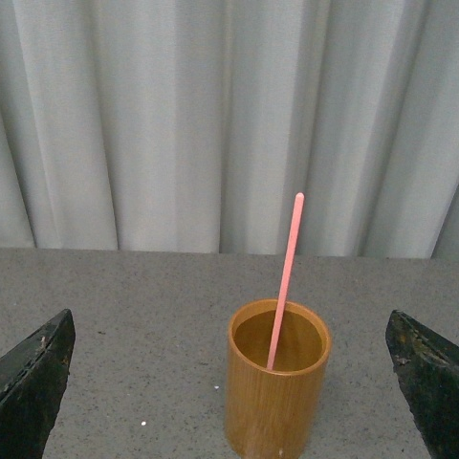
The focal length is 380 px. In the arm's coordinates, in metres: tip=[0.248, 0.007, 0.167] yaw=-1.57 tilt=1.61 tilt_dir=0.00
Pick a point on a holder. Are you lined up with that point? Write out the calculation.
Holder: pixel (277, 402)
Where the gripper would land, going straight down: below the picture
Offset right in the picture ~ 0.051 m
Offset up in the picture ~ 0.115 m
Picture right, in the arm's axes = (cos(yaw), sin(yaw)) = (cos(-1.57), sin(-1.57)) = (0.001, -1.000)
Picture up, in the arm's axes = (-sin(yaw), cos(yaw)) = (1.000, 0.001)
Move = offset right * picture right + offset up * picture up = 0.051 * (0.001, -1.000) + 0.115 * (1.000, 0.001) = (0.115, -0.051) m
Target = tip + move = (0.248, 0.007) + (0.115, -0.051) = (0.363, -0.044) m
Distance to move = sqrt(0.115**2 + (-0.051)**2) = 0.126 m
Lined up (within 0.02 m)? 0.126 >= 0.02, so no
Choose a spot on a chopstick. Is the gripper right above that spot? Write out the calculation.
Chopstick: pixel (285, 283)
Where the gripper would land, going straight down: below the picture
Offset right in the picture ~ 0.065 m
Offset up in the picture ~ 0.179 m
Picture right, in the arm's axes = (cos(yaw), sin(yaw)) = (cos(-1.57), sin(-1.57)) = (0.001, -1.000)
Picture up, in the arm's axes = (-sin(yaw), cos(yaw)) = (1.000, 0.001)
Move = offset right * picture right + offset up * picture up = 0.065 * (0.001, -1.000) + 0.179 * (1.000, 0.001) = (0.179, -0.065) m
Target = tip + move = (0.248, 0.007) + (0.179, -0.065) = (0.427, -0.058) m
Distance to move = sqrt(0.179**2 + (-0.065)**2) = 0.190 m
Lined up (within 0.02 m)? 0.190 >= 0.02, so no
